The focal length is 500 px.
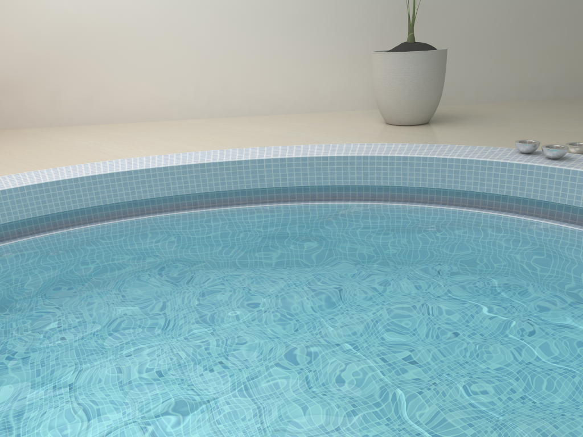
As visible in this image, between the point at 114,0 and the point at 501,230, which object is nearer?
the point at 501,230

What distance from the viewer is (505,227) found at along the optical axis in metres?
2.86

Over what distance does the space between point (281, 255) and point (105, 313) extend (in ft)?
3.01

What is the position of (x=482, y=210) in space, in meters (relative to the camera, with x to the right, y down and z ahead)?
(1.18, -0.05, 3.12)

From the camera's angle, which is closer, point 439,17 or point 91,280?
point 91,280

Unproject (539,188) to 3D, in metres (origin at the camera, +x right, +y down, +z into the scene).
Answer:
(1.41, -0.17, 2.86)

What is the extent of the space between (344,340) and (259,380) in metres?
0.38

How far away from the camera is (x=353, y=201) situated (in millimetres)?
3423

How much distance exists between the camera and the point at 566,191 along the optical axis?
2769 mm

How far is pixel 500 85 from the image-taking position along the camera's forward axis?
5.52 m

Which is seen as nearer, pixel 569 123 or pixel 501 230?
pixel 501 230

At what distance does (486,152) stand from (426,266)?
1102 mm

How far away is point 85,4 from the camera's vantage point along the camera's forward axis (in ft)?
17.0

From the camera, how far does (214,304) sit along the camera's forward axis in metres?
2.21

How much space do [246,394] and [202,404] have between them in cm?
14

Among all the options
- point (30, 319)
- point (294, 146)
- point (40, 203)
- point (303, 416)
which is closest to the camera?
point (303, 416)

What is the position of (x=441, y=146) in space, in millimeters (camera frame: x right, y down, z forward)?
(1000, -480, 3367)

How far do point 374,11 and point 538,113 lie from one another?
6.35 feet

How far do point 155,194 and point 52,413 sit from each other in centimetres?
187

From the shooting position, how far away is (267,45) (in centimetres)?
535

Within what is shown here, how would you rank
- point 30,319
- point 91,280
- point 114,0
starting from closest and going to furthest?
point 30,319
point 91,280
point 114,0

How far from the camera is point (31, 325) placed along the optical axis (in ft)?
6.97

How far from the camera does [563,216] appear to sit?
9.55 feet
